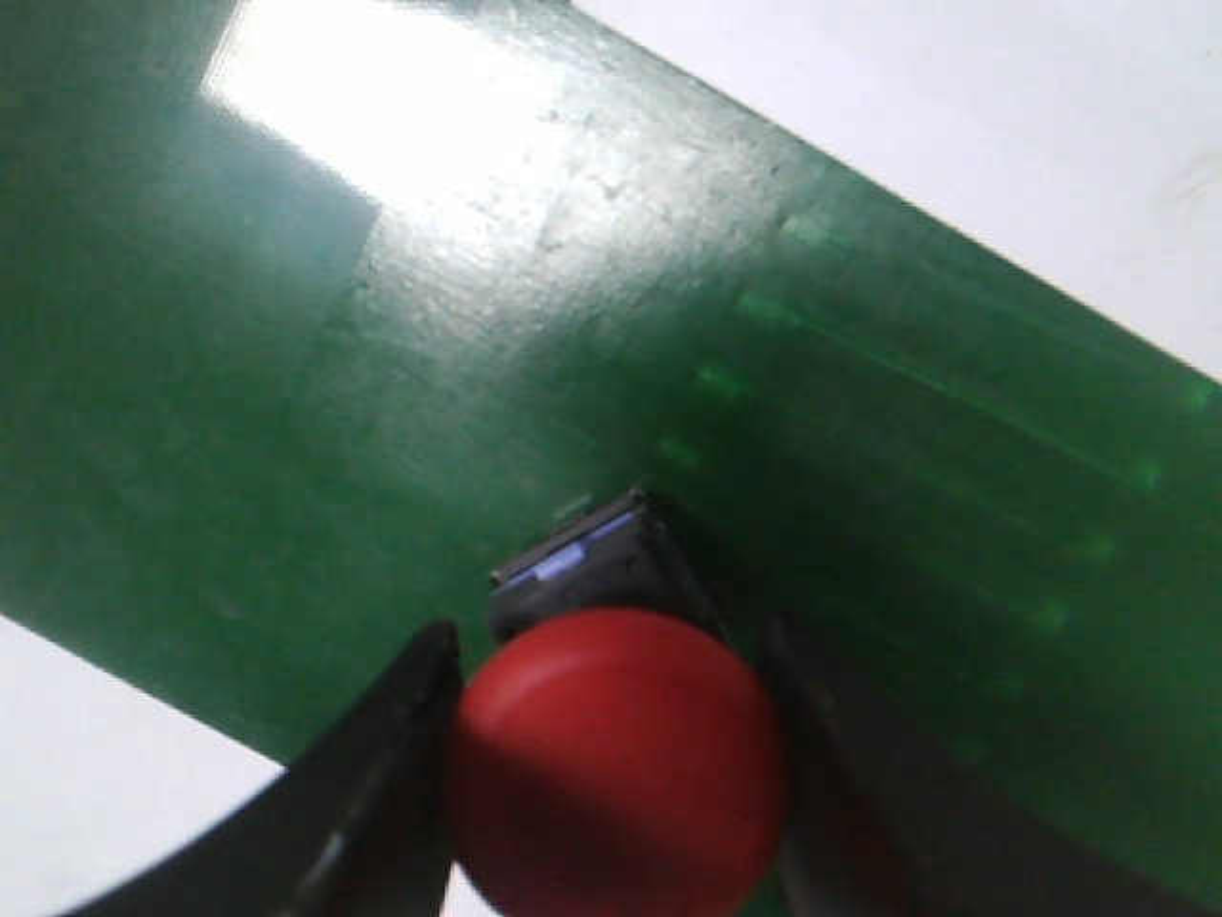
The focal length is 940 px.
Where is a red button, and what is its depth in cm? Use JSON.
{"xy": [617, 755], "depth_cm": 9.1}
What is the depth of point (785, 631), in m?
0.107
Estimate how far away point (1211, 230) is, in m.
0.233
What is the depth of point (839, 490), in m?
0.171
